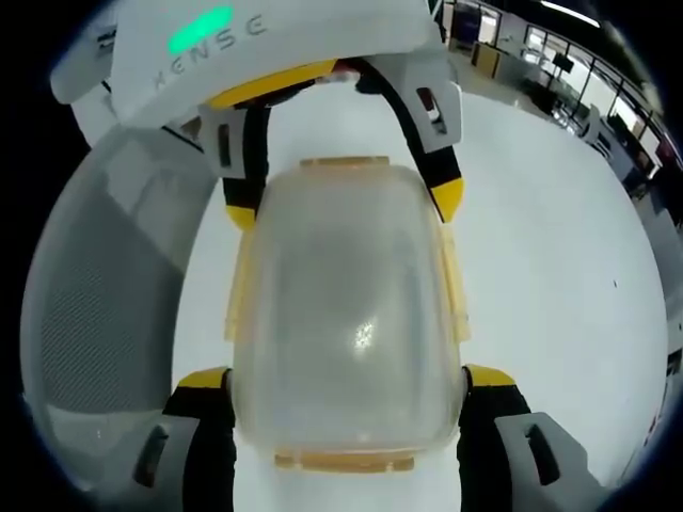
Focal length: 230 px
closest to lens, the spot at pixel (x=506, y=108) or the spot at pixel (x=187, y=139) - The spot at pixel (x=187, y=139).
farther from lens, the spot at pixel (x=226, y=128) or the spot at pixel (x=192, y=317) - The spot at pixel (x=192, y=317).
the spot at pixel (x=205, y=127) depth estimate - 3.4 inches.
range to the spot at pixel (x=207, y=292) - 7.5 inches.
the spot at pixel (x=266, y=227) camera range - 5.5 inches.
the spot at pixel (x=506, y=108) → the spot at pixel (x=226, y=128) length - 25.3 inches.
